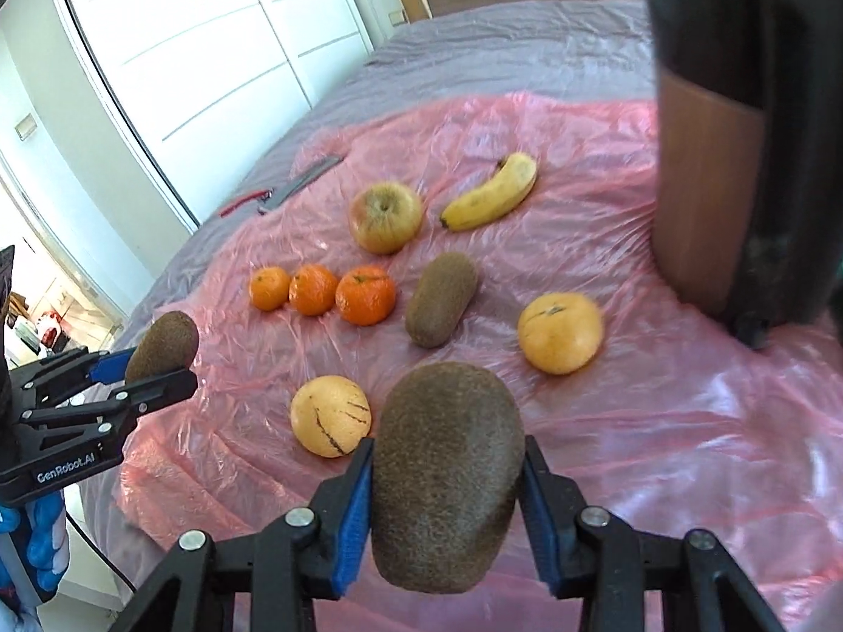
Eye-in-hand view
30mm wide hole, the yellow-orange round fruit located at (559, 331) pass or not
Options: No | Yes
No

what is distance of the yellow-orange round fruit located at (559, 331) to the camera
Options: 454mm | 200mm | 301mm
200mm

